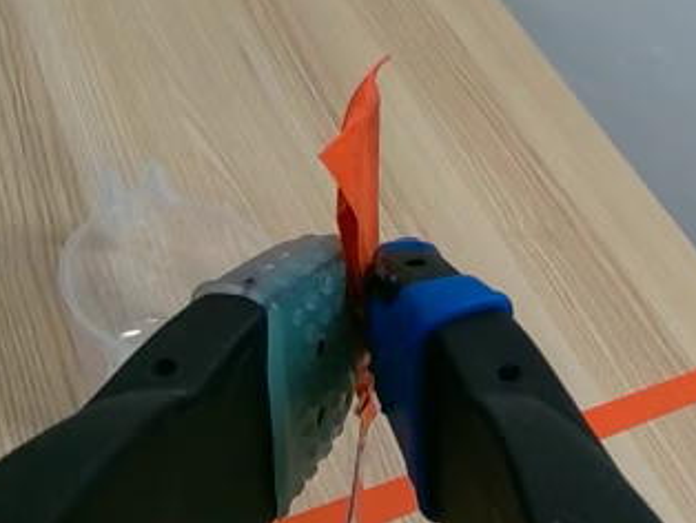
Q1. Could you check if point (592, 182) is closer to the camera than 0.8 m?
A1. yes

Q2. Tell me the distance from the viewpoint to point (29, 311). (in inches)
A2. about 18.6 in

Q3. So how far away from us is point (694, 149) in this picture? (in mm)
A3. about 1061 mm

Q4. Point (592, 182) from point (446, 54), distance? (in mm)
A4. about 161 mm

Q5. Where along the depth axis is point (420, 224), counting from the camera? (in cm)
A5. about 57.1 cm

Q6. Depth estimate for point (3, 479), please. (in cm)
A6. about 7.4 cm

